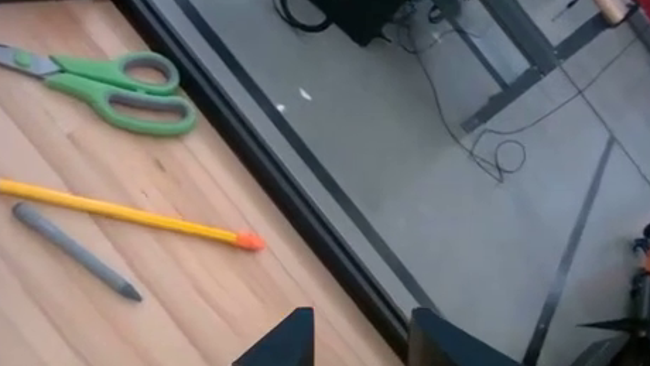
**If the wrist camera were aimed at the grey crayon near [26, 214], which way should it pan to aim at the yellow pencil near [243, 239], right or left?
[A] left
[B] right**
B

**If the yellow pencil near [243, 239] and the grey crayon near [26, 214] were packed into a tray keeping their left-to-right order from the photo, which end would the grey crayon near [26, 214] go in, right or left?
[A] left
[B] right**
A

